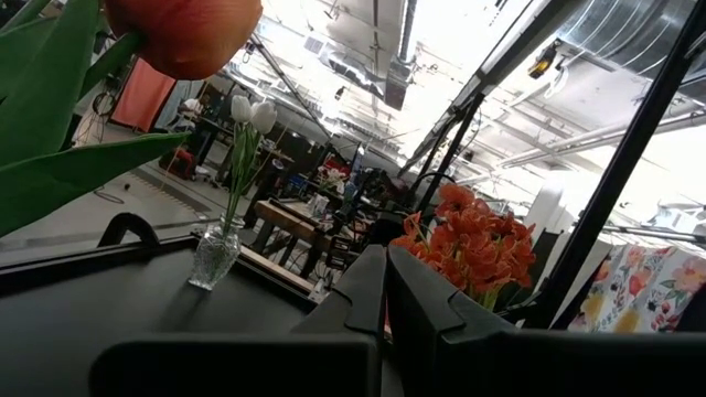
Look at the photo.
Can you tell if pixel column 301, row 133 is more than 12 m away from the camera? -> nope
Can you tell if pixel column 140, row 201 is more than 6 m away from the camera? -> nope
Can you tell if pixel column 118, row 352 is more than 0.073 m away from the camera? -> nope
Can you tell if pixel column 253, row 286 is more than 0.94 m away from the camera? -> nope
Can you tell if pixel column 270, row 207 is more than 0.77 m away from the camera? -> yep
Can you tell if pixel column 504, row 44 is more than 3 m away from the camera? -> nope
